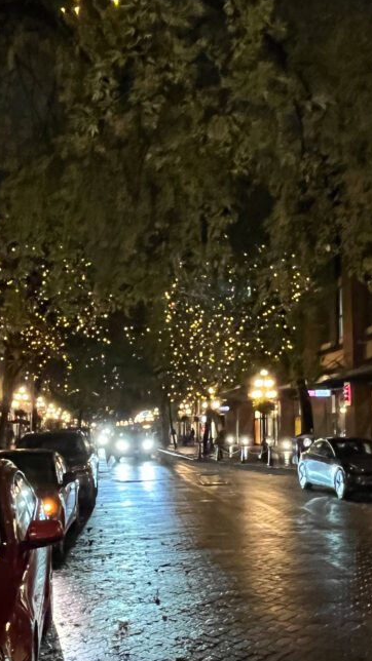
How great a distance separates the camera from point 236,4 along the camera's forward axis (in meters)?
8.33

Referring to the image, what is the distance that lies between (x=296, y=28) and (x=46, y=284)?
18.4 feet

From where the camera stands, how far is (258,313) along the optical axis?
1331 inches

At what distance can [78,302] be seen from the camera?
56.7 feet

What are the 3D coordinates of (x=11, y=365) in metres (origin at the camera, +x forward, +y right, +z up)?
(33.90, -7.85, -1.60)

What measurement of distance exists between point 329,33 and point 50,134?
3957 millimetres

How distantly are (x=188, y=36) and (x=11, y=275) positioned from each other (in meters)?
5.40

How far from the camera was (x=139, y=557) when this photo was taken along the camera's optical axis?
10433 mm

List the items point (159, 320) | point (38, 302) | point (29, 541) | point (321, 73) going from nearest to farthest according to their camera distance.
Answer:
point (29, 541)
point (321, 73)
point (38, 302)
point (159, 320)

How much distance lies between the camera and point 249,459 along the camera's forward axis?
39.6 m

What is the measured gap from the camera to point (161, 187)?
10231mm

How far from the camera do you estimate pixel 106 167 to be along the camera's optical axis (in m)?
10.0

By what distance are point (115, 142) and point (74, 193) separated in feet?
2.86

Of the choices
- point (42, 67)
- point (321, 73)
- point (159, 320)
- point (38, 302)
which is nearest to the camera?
point (321, 73)

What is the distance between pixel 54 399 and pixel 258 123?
219 feet

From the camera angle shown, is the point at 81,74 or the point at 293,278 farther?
the point at 293,278

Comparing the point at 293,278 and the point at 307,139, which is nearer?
the point at 307,139

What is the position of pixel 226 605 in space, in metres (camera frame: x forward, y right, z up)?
(7.51, 0.41, -2.76)

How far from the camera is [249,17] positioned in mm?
8285

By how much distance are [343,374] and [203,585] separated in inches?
990

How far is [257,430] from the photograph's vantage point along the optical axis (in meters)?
55.8

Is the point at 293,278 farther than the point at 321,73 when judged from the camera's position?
Yes

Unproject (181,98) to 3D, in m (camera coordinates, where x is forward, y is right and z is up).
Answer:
(9.24, -0.06, 2.81)
